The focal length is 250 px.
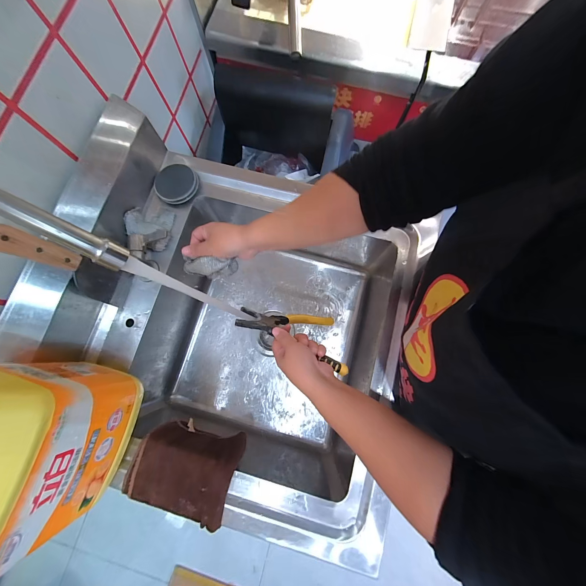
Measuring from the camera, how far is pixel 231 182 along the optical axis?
0.52 m

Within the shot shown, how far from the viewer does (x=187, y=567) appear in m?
1.07

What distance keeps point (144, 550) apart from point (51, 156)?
1557 mm

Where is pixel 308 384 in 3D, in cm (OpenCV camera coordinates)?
(2.1, 11.8, 32.6)

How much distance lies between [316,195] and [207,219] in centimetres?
34.2

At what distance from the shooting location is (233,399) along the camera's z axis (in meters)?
0.61

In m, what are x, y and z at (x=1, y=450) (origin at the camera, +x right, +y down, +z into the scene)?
(-0.262, 0.142, 0.226)

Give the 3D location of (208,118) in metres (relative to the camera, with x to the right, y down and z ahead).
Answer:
(-0.241, -0.500, 0.721)

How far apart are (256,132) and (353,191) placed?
1.524ft

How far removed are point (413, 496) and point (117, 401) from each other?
0.39 m

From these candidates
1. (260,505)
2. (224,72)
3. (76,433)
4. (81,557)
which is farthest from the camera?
(81,557)

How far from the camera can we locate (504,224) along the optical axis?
0.615 feet

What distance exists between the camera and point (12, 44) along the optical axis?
0.975 ft

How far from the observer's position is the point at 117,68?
473 millimetres

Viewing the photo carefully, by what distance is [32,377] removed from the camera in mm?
282

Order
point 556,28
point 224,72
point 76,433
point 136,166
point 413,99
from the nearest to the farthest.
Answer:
point 556,28 < point 76,433 < point 136,166 < point 224,72 < point 413,99

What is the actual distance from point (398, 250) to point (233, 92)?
0.50m

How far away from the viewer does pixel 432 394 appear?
0.814ft

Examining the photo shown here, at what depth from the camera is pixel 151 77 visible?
0.49 metres

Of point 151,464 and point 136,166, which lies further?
point 136,166

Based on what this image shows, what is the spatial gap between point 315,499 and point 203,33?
98.1cm

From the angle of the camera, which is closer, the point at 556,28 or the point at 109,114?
the point at 556,28

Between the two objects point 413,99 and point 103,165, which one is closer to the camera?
point 103,165
